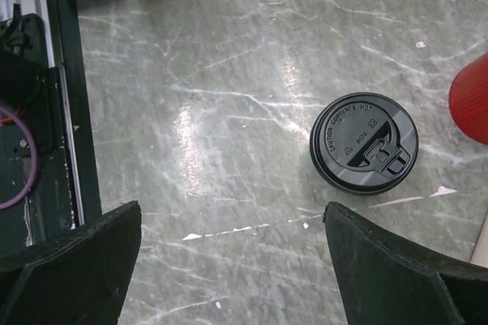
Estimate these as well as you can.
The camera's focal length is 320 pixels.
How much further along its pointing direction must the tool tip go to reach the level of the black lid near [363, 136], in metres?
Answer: 0.11
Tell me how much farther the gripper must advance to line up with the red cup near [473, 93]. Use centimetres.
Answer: 19
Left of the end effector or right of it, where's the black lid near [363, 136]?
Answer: right
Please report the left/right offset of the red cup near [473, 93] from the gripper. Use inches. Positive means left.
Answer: -9
